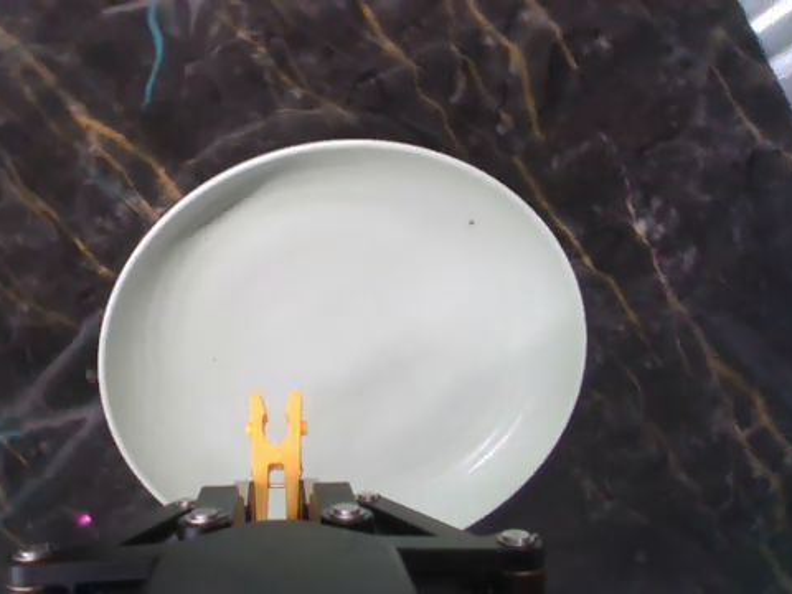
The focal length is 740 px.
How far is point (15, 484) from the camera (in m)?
0.358
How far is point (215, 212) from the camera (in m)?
0.287
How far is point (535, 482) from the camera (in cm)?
36.8
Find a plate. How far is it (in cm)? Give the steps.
Pixel: (352, 278)
Edge pixels: (108, 306), (585, 348)
Span in the image = sqrt((585 - 108)^2 + (348 - 306)^2) = 479 px
Real span: about 19.0 cm
Depth = focal length * real span / span in the image = 740 * 19.0 / 479 = 29.4 cm
